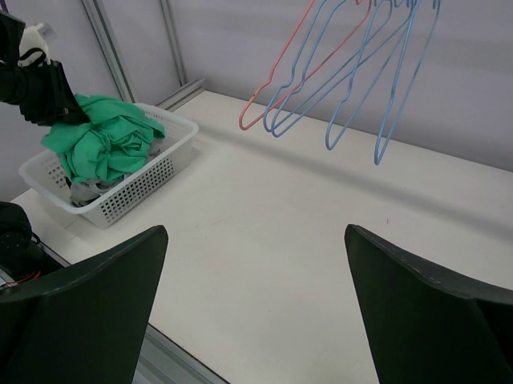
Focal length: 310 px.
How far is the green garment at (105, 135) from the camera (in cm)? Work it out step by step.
Actual span ≈ 19.8 cm
Edge pixels: (71, 180), (129, 104)
Apparent span = √((129 - 71)² + (180 - 104)²) = 96 px
Distance from the camera = focal length × actual span / apparent span = 310 × 19.8 / 96 = 63.9 cm
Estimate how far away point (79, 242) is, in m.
0.663
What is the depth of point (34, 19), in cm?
72.7
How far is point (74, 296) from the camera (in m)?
0.077
